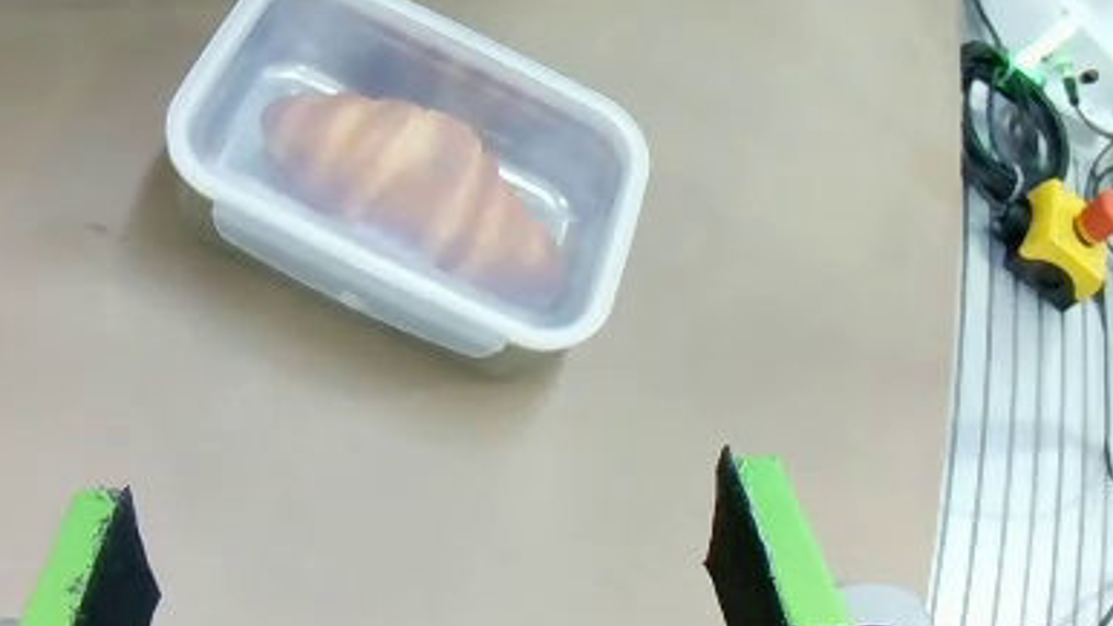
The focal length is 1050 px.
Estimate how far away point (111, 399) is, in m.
0.397
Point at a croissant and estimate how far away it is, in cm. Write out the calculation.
Pixel: (396, 168)
Opposite edges: (270, 106), (555, 246)
Size in pixels = sqrt((555 - 270)^2 + (246 - 106)^2) = 318 px
Real size ≈ 14.3 cm
Distance from the camera = focal length * real size / size in pixels = 1050 * 14.3 / 318 = 47.2 cm
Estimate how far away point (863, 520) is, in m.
0.465
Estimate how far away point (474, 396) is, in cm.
44.3
